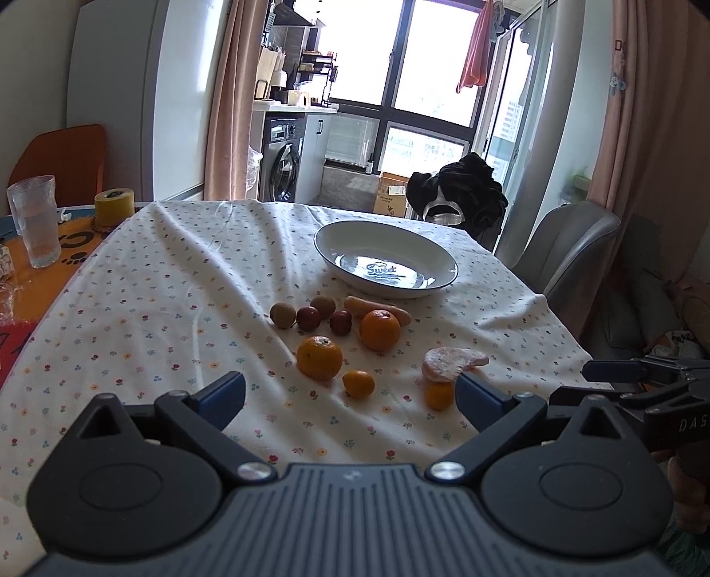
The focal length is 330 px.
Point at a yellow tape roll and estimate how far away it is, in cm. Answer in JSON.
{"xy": [114, 207], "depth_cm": 46.1}
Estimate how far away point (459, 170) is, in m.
1.36
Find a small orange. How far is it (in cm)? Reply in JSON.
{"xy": [319, 357], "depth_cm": 27.7}
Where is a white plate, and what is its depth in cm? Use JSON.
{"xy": [380, 259], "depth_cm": 51.1}
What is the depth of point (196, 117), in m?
1.03
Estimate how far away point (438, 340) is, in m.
0.37
